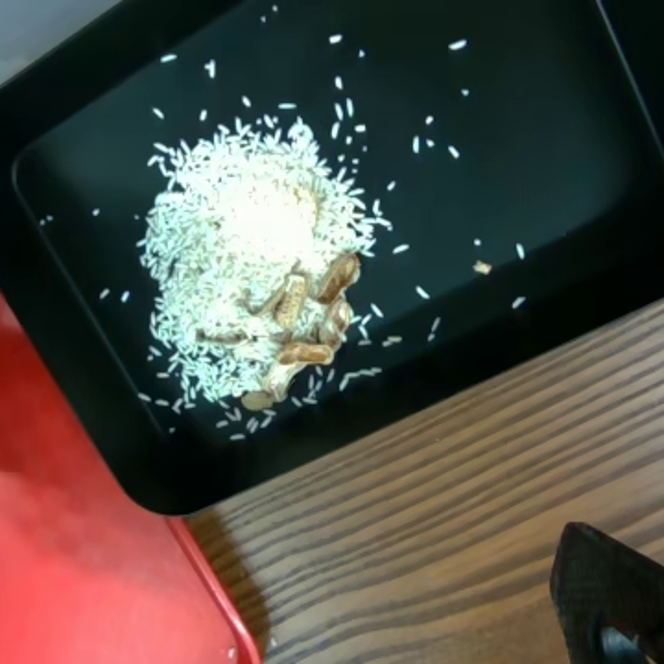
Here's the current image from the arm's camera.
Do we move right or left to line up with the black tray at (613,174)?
right

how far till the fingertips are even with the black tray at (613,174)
about 17.4 cm

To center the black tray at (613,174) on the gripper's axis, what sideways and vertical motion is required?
right by 14.0 cm and up by 2.9 cm

